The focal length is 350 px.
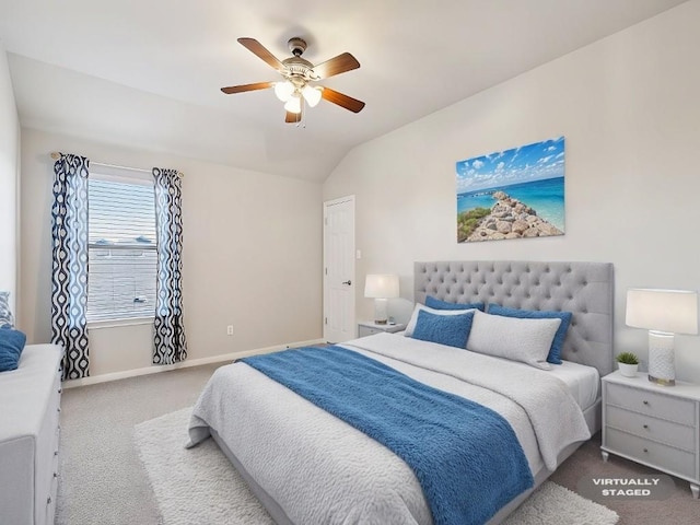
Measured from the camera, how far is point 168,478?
2.09 meters

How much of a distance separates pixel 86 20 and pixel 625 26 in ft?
12.0

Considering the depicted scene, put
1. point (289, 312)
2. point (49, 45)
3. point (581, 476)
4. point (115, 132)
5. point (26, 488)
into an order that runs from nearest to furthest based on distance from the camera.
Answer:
point (26, 488) < point (581, 476) < point (49, 45) < point (115, 132) < point (289, 312)

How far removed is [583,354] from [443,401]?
1527mm

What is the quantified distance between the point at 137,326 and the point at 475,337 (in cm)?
361

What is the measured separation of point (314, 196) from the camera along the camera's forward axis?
5.49 m

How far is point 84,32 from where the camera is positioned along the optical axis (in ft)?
8.00

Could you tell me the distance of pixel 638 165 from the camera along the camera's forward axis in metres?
2.47

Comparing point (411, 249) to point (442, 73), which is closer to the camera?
point (442, 73)

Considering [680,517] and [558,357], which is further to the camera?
[558,357]

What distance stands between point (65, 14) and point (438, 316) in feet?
11.4

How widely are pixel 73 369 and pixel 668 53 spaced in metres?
5.62

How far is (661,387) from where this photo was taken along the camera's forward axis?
2092mm

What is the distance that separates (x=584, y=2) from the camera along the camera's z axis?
2.20m

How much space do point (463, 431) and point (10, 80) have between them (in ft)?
13.7

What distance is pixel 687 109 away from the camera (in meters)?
2.26

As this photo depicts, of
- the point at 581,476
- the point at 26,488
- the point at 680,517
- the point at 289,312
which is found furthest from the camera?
the point at 289,312

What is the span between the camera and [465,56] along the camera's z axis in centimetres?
275

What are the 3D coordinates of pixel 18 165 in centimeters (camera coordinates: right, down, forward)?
(-310, -90, 328)

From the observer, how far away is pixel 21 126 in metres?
3.37

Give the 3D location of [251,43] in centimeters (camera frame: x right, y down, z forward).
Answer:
(-57, -127, 204)

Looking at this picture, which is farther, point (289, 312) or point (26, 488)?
point (289, 312)

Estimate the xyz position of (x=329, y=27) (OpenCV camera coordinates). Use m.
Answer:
(-0.14, -1.60, 2.39)
